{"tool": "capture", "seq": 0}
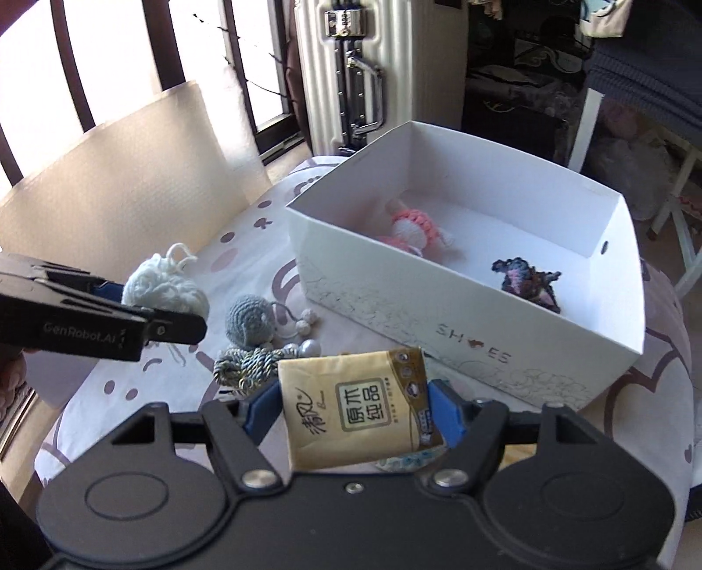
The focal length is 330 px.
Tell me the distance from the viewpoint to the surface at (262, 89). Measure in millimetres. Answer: 559 millimetres.
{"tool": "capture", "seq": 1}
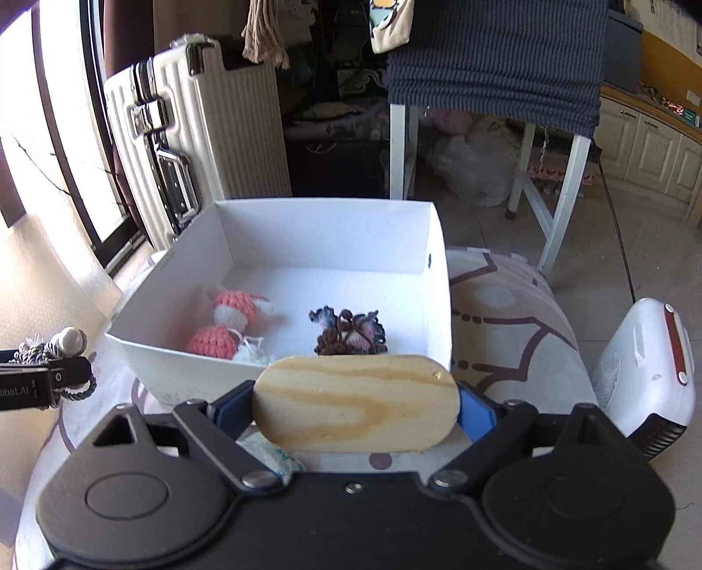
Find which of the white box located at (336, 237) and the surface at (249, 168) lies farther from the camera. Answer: The surface at (249, 168).
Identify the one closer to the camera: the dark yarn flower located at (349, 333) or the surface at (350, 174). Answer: The dark yarn flower located at (349, 333).
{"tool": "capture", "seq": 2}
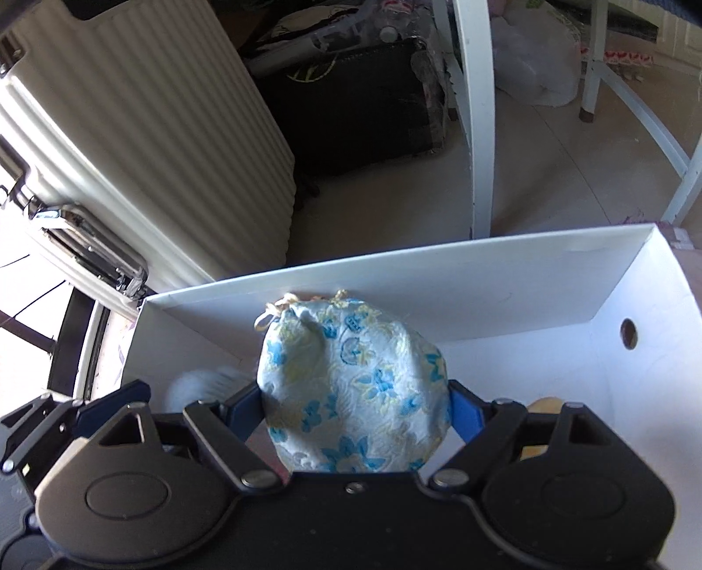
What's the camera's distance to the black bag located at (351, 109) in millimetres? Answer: 470 millimetres.
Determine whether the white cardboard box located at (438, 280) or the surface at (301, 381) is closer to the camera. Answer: The surface at (301, 381).
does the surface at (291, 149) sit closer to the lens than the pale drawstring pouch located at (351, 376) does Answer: No.
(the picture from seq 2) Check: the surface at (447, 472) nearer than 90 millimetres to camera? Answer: Yes.
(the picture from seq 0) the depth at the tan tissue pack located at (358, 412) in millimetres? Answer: 124 millimetres.
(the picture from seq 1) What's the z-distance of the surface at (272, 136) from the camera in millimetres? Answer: 655 millimetres.
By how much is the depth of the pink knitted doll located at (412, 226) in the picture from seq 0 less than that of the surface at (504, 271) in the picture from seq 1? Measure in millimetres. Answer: 104 millimetres.
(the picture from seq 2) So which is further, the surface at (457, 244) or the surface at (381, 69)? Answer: The surface at (381, 69).
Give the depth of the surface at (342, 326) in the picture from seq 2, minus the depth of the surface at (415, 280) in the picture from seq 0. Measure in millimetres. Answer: -109 millimetres.
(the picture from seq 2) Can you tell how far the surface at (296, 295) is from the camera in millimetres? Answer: 169 millimetres.
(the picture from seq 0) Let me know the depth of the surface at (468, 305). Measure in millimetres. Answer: 221 millimetres.
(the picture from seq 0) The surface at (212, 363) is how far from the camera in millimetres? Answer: 310 millimetres.
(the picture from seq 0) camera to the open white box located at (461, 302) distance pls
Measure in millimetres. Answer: 223 millimetres.
